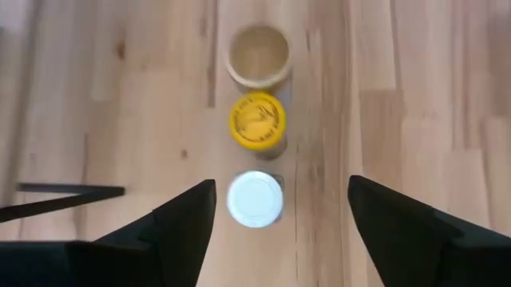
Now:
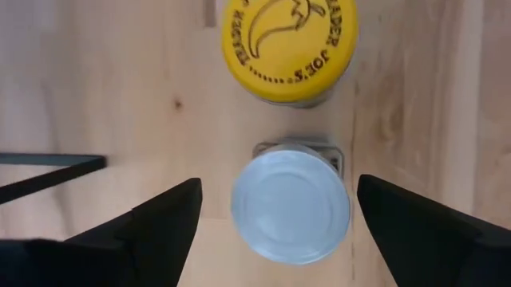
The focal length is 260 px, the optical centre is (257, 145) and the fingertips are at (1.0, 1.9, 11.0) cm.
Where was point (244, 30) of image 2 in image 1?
[239, 119]
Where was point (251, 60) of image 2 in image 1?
[241, 131]
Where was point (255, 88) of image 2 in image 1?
[241, 142]
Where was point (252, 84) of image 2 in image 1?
[241, 141]
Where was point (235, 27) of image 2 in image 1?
[235, 117]
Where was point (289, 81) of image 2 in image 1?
[257, 141]
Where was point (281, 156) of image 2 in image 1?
[253, 174]
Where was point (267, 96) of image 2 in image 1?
[247, 146]
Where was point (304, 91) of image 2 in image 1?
[263, 145]
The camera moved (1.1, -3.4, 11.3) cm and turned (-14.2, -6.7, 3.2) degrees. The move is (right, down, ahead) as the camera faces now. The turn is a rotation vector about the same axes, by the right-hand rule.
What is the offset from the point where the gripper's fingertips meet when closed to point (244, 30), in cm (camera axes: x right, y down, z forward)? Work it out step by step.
Match in image 1: (239, 119)
Lens distortion: small, but the point shifts too little to triangulate reliably
Estimated depth: about 9.1 cm
Right of the camera = (x - centre x) * depth / focal length = (244 - 257) * 9.1 / 260 = -0.5 cm
Down from the camera = (y - centre y) * depth / focal length = (30 - 145) * 9.1 / 260 = -4.0 cm
From the fingertips = (right, down, depth) - fingertips = (-0.5, -4.0, 9.1) - (1.0, 1.9, 11.0) = (-1.5, -5.9, -1.9) cm
Between the fingers? no
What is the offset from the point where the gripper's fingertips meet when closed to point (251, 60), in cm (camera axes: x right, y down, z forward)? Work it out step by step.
Match in image 1: (241, 131)
Lens distortion: small, but the point shifts too little to triangulate reliably
Estimated depth: about 9.2 cm
Right of the camera = (x - centre x) * depth / focal length = (251 - 257) * 9.2 / 260 = -0.2 cm
Down from the camera = (y - centre y) * depth / focal length = (60 - 145) * 9.2 / 260 = -3.0 cm
From the fingertips = (right, down, depth) - fingertips = (-0.2, -3.0, 9.2) - (1.0, 1.9, 11.0) = (-1.2, -4.9, -1.8) cm
Between the fingers? no
